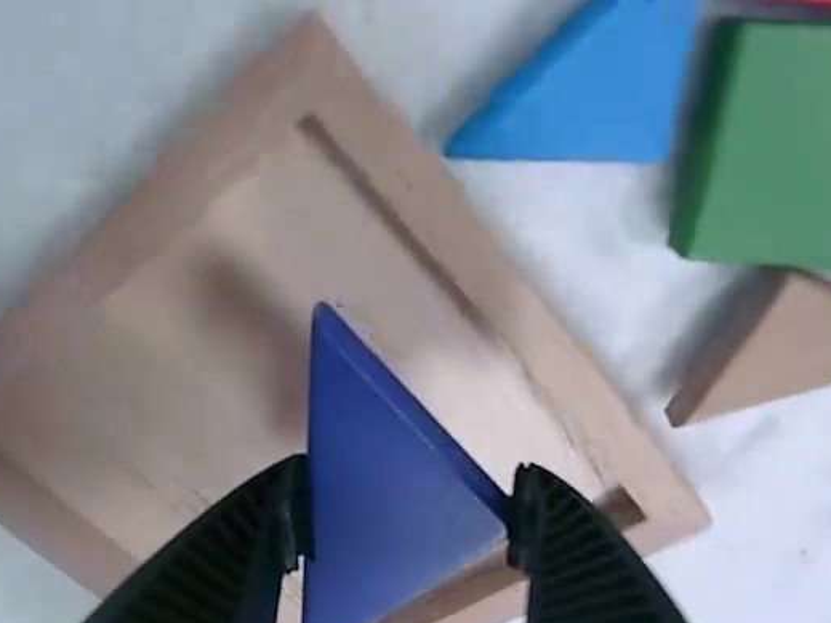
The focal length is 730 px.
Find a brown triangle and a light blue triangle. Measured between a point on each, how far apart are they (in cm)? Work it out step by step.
Brown triangle: pixel (778, 354), depth ≈ 13.3 cm
Light blue triangle: pixel (594, 88), depth ≈ 11.1 cm
Difference across the image ≈ 5.7 cm
Depth difference = 13.3 - 11.1 = 2.2 cm
Distance = sqrt(difference across the image^2 + depth difference^2) = sqrt(5.7^2 + 2.2^2) = 6.1 cm
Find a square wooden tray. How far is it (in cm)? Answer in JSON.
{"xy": [156, 354], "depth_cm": 14.8}
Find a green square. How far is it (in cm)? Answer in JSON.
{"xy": [786, 144], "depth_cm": 11.4}
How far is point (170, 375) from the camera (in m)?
0.15
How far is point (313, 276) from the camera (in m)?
0.14
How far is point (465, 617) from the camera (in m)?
0.17
